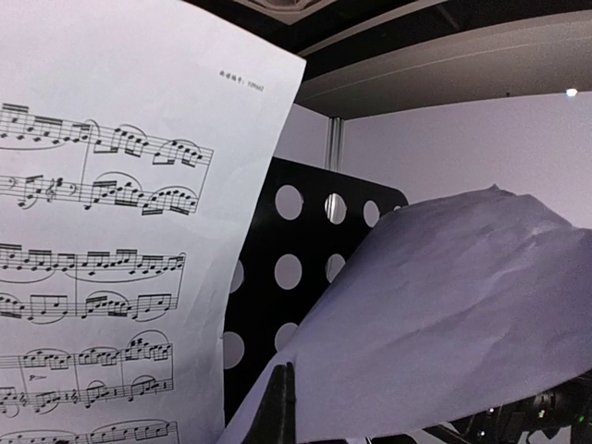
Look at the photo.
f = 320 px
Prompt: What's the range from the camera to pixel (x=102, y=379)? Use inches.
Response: approx. 4.4 inches

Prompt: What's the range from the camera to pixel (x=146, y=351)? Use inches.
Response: approx. 5.0 inches

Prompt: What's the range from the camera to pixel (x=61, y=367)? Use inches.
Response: approx. 3.9 inches

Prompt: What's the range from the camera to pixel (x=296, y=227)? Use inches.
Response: approx. 7.7 inches

